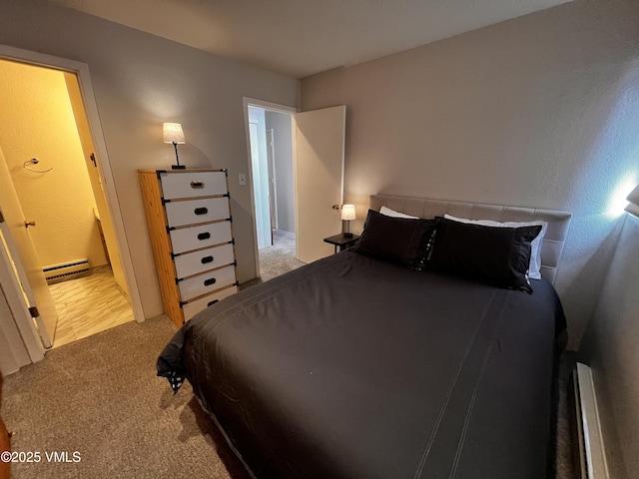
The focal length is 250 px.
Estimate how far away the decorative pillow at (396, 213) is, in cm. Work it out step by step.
Edge pixels: (381, 206), (418, 218)
Actual size: about 37.9 cm
Apparent size = sqrt((418 - 381)^2 + (218 - 206)^2) = 39 px
Depth = focal length * actual size / apparent size = 250 * 37.9 / 39 = 242.9 cm
